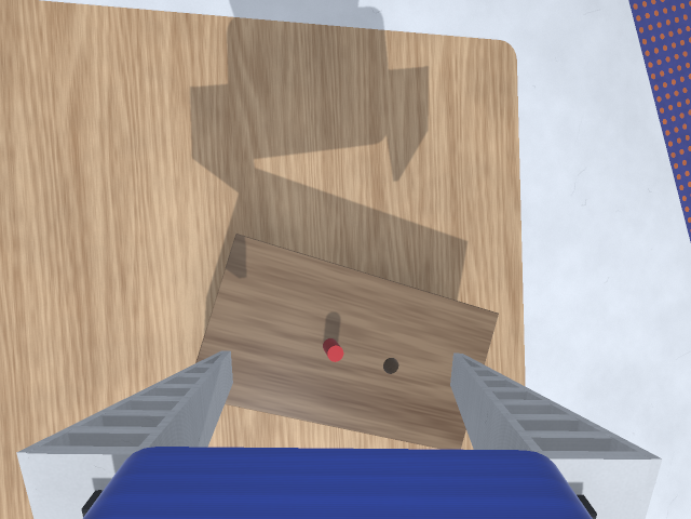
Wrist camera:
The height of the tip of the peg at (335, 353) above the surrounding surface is 17 mm.
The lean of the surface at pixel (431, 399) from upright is 90 deg.
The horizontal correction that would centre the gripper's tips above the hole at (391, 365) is 46 mm.
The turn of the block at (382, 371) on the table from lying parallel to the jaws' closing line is 16 deg.
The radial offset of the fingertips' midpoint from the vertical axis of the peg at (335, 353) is 7 mm.
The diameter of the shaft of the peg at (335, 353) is 9 mm.
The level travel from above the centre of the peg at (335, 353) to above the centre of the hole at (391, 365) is 40 mm.
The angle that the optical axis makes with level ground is 78 deg.
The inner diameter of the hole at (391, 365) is 10 mm.
